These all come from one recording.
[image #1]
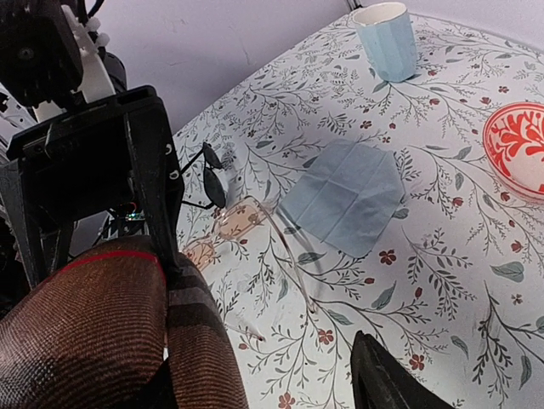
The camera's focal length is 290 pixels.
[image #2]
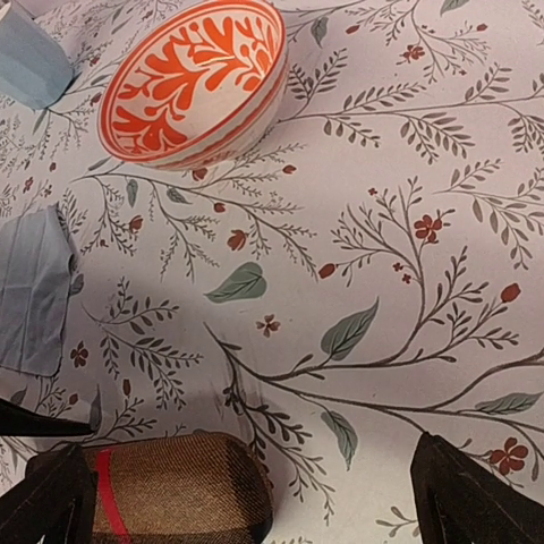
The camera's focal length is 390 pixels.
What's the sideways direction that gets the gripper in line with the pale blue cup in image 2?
Left
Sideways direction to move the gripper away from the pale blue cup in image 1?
Left
